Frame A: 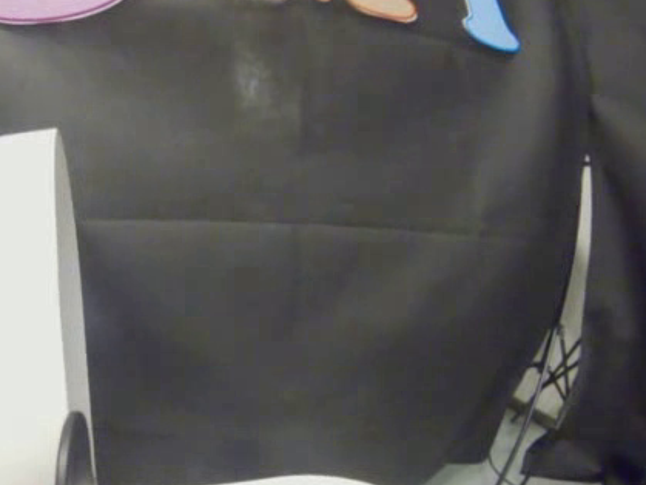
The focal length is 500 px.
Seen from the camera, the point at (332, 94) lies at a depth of 30 inches.
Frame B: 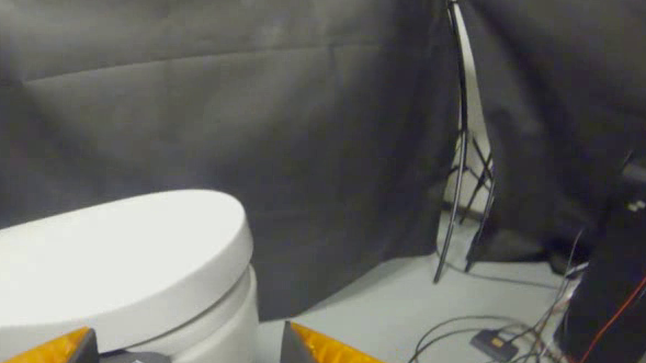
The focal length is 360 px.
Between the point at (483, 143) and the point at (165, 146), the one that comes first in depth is the point at (165, 146).
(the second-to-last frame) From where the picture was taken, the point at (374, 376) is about 33 inches away.
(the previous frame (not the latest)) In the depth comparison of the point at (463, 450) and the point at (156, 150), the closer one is the point at (156, 150).
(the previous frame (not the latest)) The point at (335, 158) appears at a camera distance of 30 inches.
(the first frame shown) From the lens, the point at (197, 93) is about 27 inches away.
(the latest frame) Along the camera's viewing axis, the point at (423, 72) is 34 inches out.
